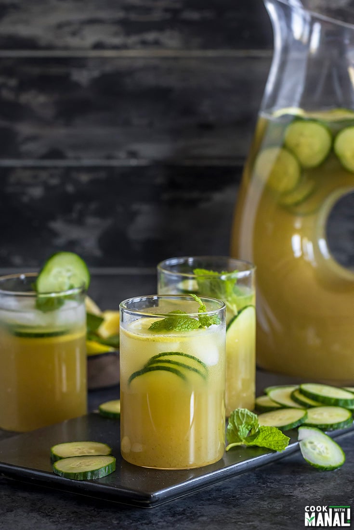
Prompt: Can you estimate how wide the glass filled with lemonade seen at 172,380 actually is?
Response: Probably around 0.062 m.

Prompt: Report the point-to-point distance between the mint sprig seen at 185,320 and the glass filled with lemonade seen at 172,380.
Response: It comes to 0.037 m.

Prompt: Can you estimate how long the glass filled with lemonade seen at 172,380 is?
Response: It comes to about 0.104 m.

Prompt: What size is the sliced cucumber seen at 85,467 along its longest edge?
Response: 0.037 m or so.

